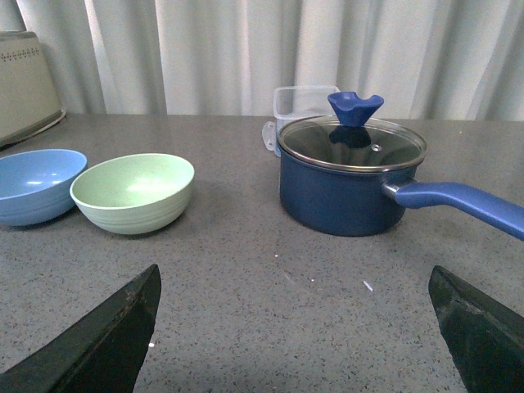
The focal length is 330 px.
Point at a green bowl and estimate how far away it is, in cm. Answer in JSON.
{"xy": [133, 194], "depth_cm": 42.4}
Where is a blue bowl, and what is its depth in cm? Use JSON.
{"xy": [37, 178], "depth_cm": 44.4}
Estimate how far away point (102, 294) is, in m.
0.294
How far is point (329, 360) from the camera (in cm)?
23.9
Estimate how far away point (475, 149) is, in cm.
58.9
